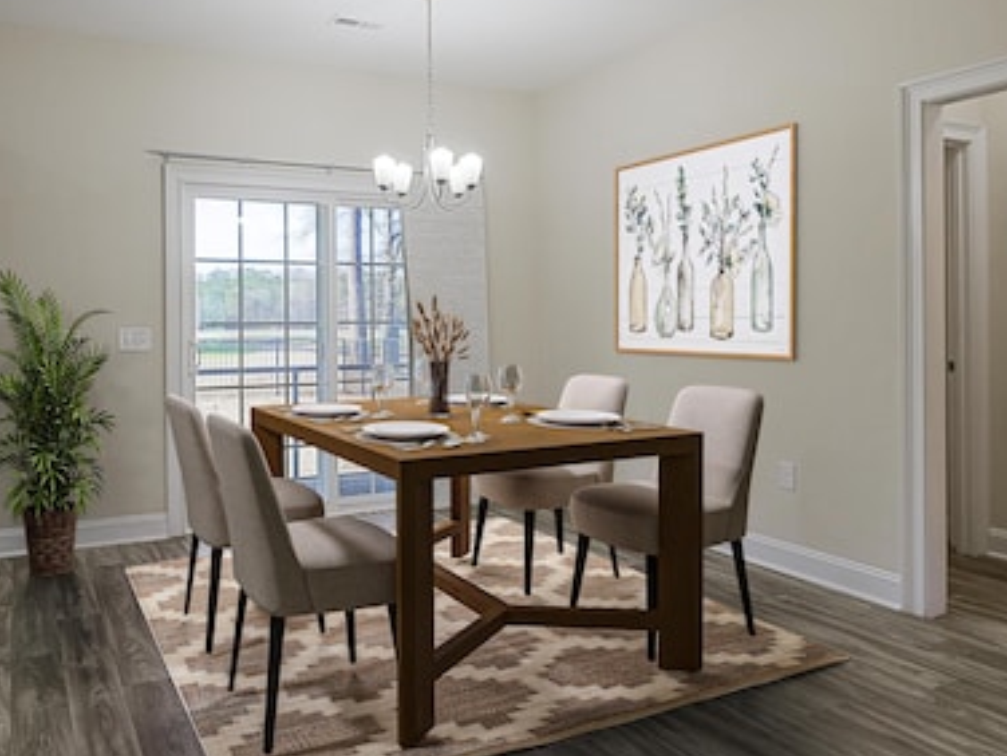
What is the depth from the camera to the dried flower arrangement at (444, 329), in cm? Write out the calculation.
Edges: (437, 295), (437, 361)
Real size parallel to the image plane ~ 25.9 cm
Size in the image = 361 - 295 = 66 px
Focal length ~ 850 px
Distance from the camera = focal length * real size / size in the image = 850 * 25.9 / 66 = 333.6 cm
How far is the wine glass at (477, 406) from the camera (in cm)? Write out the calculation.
Edges: (477, 372), (477, 441)
Real size parallel to the image plane ~ 23.5 cm
Size in the image = 441 - 372 = 69 px
Distance from the camera = focal length * real size / size in the image = 850 * 23.5 / 69 = 289.5 cm
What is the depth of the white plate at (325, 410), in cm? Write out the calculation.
Edges: (290, 410), (362, 410)
Real size parallel to the image plane ~ 28.7 cm
Size in the image = 362 - 290 = 72 px
Distance from the camera = focal length * real size / size in the image = 850 * 28.7 / 72 = 338.8 cm
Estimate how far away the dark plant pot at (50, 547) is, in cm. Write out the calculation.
Edges: (50, 510), (50, 577)
Real size parallel to the image plane ~ 31.6 cm
Size in the image = 577 - 510 = 67 px
Distance from the camera = focal length * real size / size in the image = 850 * 31.6 / 67 = 400.9 cm
